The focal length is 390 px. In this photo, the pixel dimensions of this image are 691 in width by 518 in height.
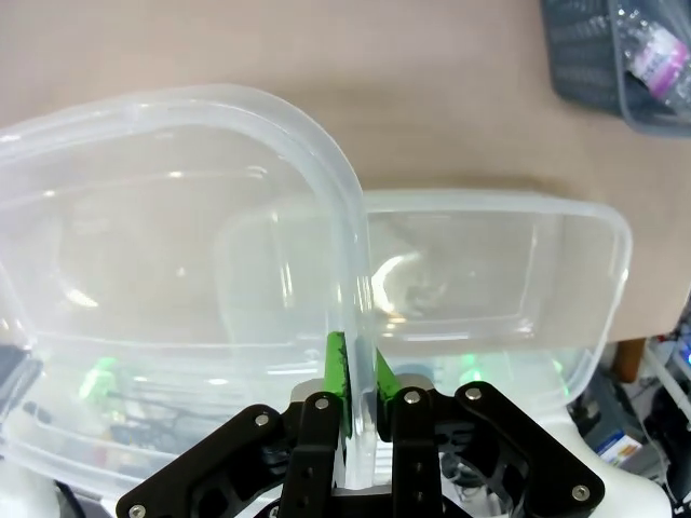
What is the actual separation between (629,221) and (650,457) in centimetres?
226.5

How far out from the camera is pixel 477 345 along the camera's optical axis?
0.419 metres

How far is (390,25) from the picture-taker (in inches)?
10.99

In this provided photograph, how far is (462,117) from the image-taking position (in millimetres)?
312

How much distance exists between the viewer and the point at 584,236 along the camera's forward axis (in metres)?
0.355

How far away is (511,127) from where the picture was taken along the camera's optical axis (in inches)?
12.33

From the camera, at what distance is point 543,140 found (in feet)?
1.035

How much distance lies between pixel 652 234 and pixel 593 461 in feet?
0.909

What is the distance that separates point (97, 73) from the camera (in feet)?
0.968

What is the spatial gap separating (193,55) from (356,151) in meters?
0.171

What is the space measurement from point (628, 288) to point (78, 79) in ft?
2.130

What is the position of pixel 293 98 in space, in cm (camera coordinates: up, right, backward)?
(14.3, -4.5, -31.0)

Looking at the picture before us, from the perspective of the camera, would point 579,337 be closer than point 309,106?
No

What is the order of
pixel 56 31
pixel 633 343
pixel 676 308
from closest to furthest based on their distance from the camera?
pixel 56 31 → pixel 676 308 → pixel 633 343

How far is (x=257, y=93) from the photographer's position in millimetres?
302

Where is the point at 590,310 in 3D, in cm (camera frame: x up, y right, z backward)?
(-5.1, 28.5, -39.5)

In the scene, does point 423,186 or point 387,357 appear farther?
point 387,357

